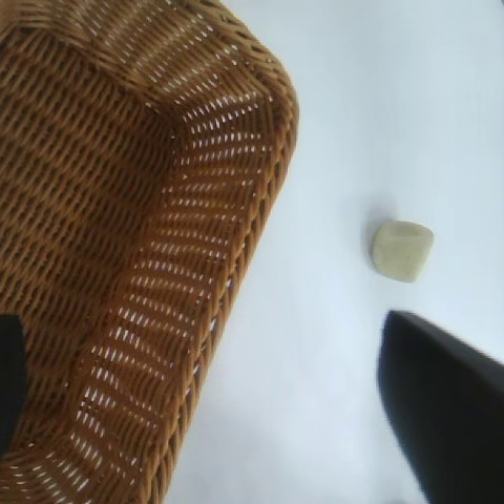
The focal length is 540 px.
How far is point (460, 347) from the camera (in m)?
0.10
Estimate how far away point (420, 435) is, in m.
0.11
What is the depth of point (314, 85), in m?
0.47
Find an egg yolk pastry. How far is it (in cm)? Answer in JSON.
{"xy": [402, 251], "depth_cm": 51.2}
